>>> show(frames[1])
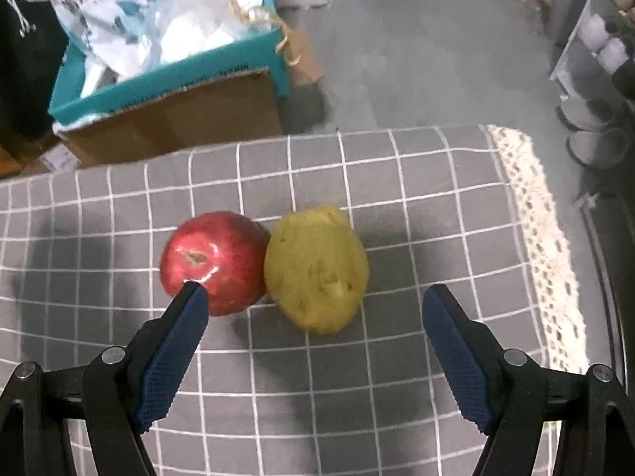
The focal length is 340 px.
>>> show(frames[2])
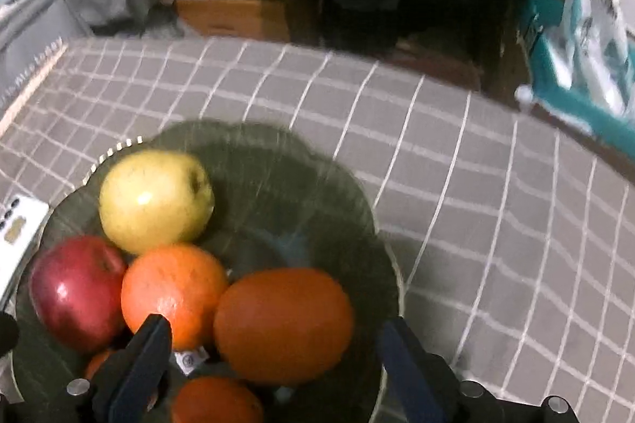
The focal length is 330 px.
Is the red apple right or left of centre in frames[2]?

Left.

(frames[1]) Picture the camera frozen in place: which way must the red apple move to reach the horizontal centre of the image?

Right.

